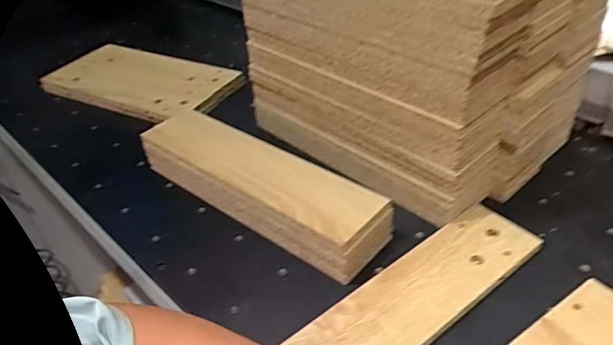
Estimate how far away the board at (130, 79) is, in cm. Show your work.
Endpoints: (39, 81), (245, 77)
True size ≈ 37.8 cm
Size in the image = sqrt((245 - 39)^2 + (81 - 77)^2) = 206 px
Focal length ≈ 510 px
Depth = focal length * true size / size in the image = 510 * 37.8 / 206 = 93.6 cm
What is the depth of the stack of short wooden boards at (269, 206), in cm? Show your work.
Endpoints: (142, 132), (380, 251)
True size ≈ 34.6 cm
Size in the image = sqrt((380 - 142)^2 + (251 - 132)^2) = 266 px
Depth = focal length * true size / size in the image = 510 * 34.6 / 266 = 66.3 cm
